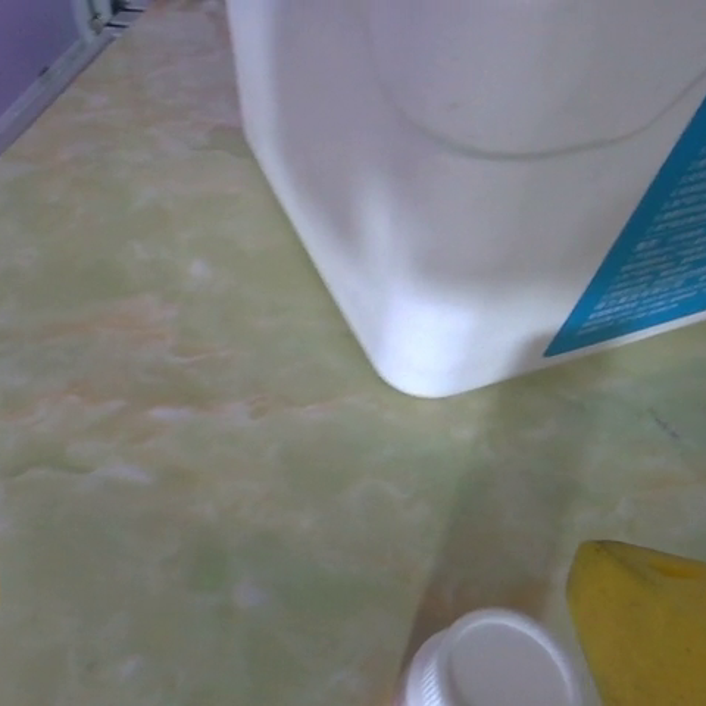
To center the cap at pixel [493, 665] on the gripper's axis, what sideways and vertical motion is required?
(a) left by 1.5 in and up by 1.0 in
(b) left by 1.5 in and down by 1.0 in
(c) right by 1.5 in and up by 1.0 in
(d) right by 1.5 in and down by 1.0 in
(d)

To center the glossy blue printed label at pixel [662, 236] on the gripper's axis, what sideways and vertical motion is required?
(a) left by 3.9 in and up by 1.0 in
(b) left by 3.9 in and down by 1.0 in
(c) right by 3.9 in and down by 1.0 in
(d) right by 3.9 in and up by 1.0 in
(d)

In gripper-forward terms, how far away is the glossy blue printed label at pixel [662, 236] from the tips?
(a) 0.7 in
(b) 0.4 in
(c) 1.5 in
(d) 3.1 in
(d)

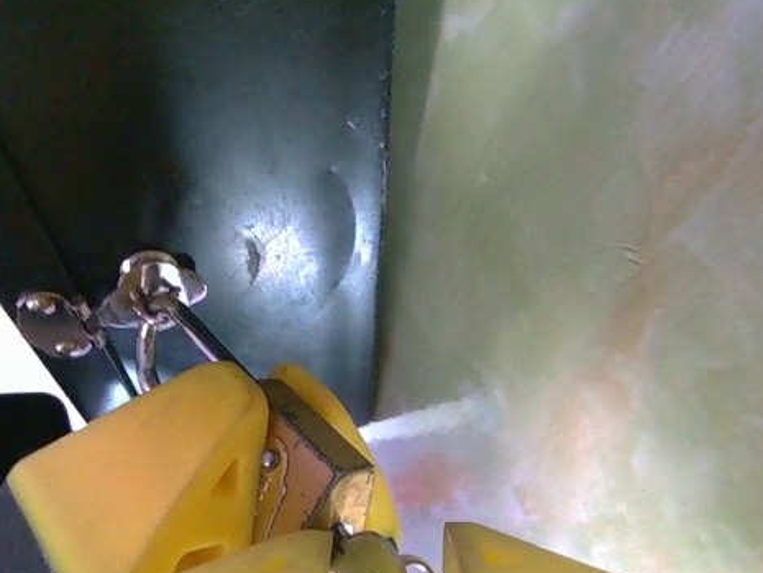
To center the brass padlock at pixel [309, 468] on the gripper's axis, what sideways and vertical motion is required, in inches?
Left by 0.4 in and up by 0.5 in.

